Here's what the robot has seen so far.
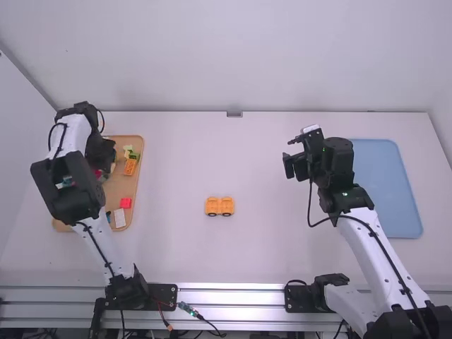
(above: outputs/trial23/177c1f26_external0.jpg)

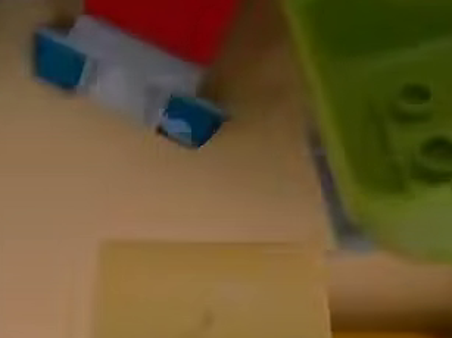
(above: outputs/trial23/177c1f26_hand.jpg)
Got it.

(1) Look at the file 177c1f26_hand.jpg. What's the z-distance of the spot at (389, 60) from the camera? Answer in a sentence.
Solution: The z-distance from the camera to the spot at (389, 60) is 14.5 centimetres.
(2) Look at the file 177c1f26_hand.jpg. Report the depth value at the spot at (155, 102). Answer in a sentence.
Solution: The camera is separated from the spot at (155, 102) by 14.0 centimetres.
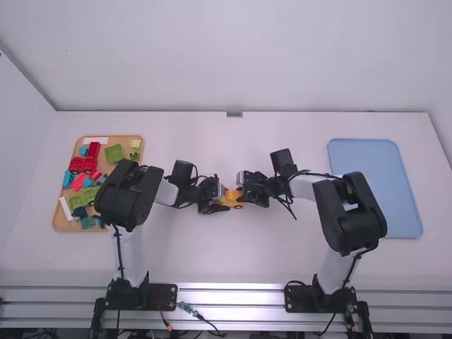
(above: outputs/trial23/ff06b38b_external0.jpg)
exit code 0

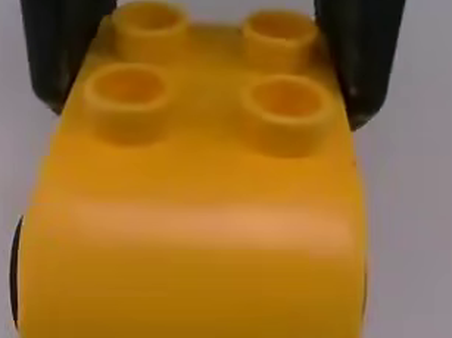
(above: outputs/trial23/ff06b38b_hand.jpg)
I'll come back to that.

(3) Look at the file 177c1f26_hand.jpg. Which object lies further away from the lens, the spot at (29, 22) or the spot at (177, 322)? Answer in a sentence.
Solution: Seen from the camera, of the spot at (29, 22) and the spot at (177, 322) the further one is the spot at (29, 22).
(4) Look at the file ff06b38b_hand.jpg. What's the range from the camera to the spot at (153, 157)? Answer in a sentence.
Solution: Along the camera's viewing axis, the spot at (153, 157) is 6.0 centimetres out.
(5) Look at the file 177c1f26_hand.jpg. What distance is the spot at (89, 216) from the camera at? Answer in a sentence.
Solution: The spot at (89, 216) sits 16.3 centimetres from the camera.
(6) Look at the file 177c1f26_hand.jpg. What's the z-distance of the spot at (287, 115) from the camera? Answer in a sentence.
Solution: The spot at (287, 115) has a depth from the camera of 15.6 centimetres.
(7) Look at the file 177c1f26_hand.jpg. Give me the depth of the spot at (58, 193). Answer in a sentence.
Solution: Judging by eye, the spot at (58, 193) is 16.1 centimetres from the camera.
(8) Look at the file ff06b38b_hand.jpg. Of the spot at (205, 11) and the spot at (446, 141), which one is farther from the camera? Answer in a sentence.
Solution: Measured from the camera, the farther of the spot at (446, 141) and the spot at (205, 11) is the spot at (205, 11).
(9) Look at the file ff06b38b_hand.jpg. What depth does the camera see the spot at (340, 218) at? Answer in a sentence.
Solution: The distance between the lens and the spot at (340, 218) is 5.8 centimetres.
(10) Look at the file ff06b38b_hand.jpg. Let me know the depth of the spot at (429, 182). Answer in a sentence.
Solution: The distance from the camera to the spot at (429, 182) is 14.5 centimetres.
